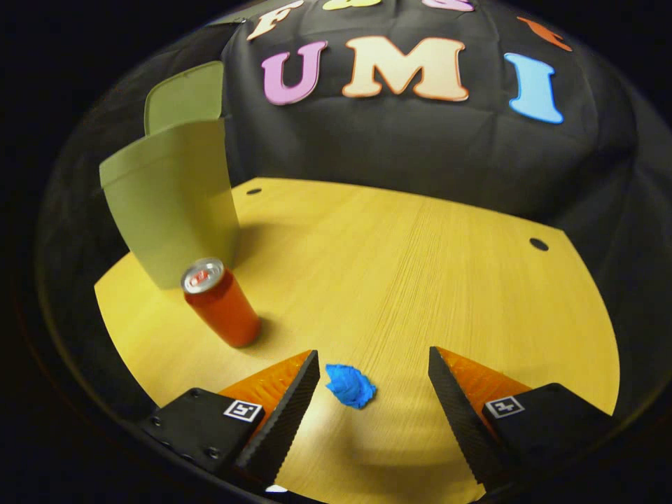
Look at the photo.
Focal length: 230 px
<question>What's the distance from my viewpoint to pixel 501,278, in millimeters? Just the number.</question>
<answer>311</answer>
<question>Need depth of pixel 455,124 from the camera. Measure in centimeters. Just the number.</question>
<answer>47.2</answer>
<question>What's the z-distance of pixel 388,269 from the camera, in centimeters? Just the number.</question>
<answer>35.4</answer>
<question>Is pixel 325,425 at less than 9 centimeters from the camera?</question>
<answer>no</answer>
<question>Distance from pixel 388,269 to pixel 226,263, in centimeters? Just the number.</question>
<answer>27.0</answer>
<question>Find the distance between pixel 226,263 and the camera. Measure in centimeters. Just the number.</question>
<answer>36.1</answer>
